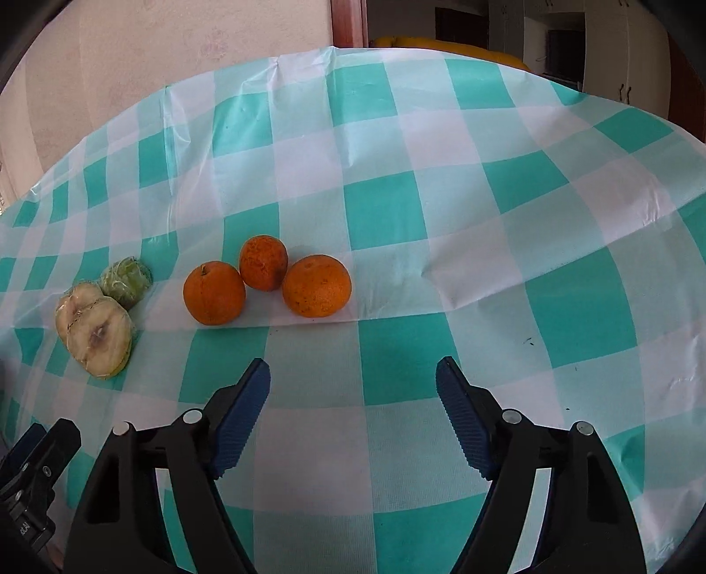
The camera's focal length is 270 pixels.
- If the arm was aimed at the green fruit near x=126, y=281 but stopped at the orange near x=317, y=288, on which side of its target did it miss, left or right?
- Right.
- To tow the orange near x=317, y=288 over to the green fruit near x=126, y=281, which way should the robot drag it, right or left?
- Left.
